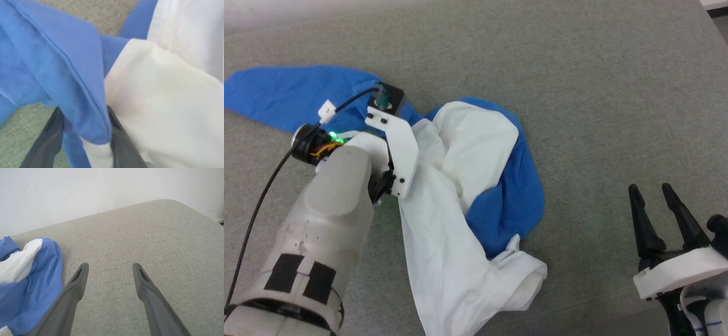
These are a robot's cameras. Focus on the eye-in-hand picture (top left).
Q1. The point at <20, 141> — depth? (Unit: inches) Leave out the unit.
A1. 3.5

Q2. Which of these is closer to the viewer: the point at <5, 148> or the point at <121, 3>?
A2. point at <5, 148>

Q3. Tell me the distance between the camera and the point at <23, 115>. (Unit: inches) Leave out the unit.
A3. 3.7

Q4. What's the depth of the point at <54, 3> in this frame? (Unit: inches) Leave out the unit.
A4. 4.5

